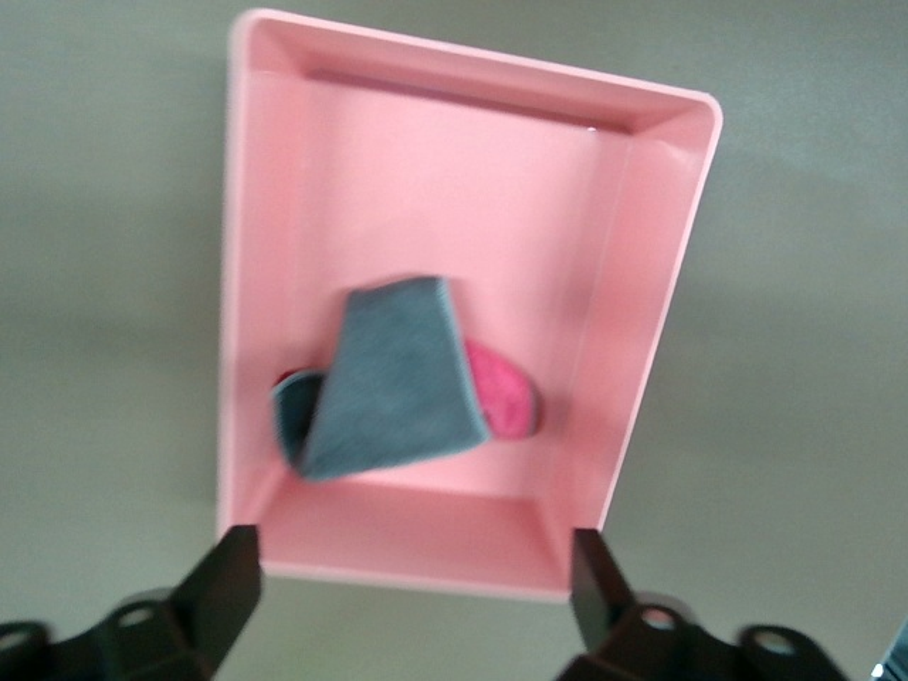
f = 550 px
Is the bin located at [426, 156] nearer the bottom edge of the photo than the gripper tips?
No.
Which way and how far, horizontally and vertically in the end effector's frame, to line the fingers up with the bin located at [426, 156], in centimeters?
Left 0.8 centimeters / up 16.1 centimeters.
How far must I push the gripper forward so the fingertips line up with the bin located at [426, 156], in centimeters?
23.0 centimeters.
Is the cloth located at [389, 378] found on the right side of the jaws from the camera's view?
No.
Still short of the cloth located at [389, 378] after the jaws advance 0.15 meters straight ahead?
Yes.
